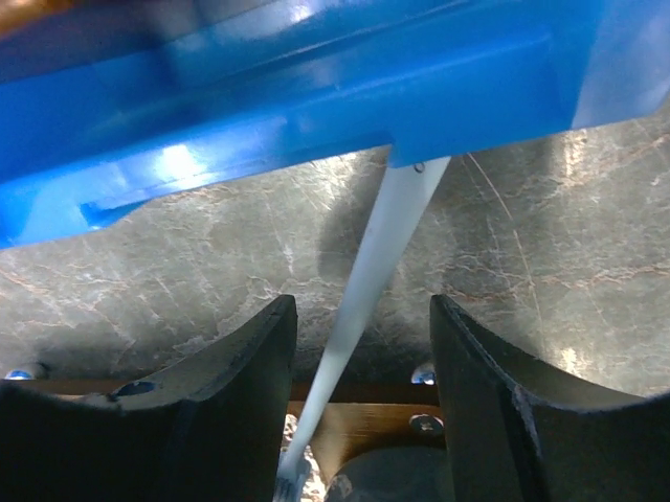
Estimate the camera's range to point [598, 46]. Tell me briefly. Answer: About 5.8 cm from the camera.
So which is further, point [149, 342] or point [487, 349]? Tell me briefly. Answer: That would be point [149, 342].
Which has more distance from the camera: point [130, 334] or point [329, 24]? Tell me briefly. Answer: Looks like point [130, 334].
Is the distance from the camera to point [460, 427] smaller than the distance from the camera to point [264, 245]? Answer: Yes.
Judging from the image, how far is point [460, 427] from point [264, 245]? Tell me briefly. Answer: About 9.6 cm, straight-line.
